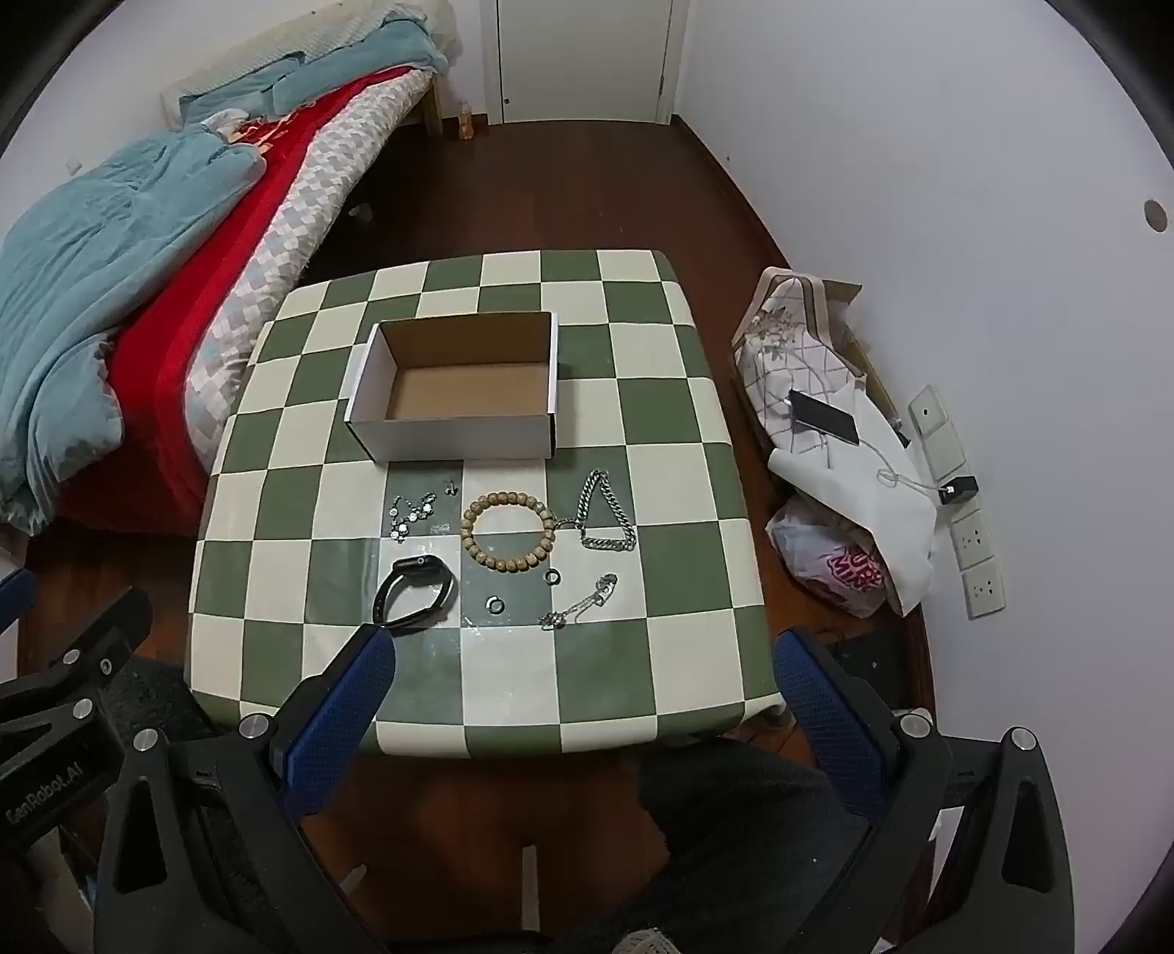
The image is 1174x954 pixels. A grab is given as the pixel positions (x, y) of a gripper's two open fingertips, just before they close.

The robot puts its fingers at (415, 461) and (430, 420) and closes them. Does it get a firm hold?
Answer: Yes

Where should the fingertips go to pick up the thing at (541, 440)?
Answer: [[420, 415], [420, 466]]

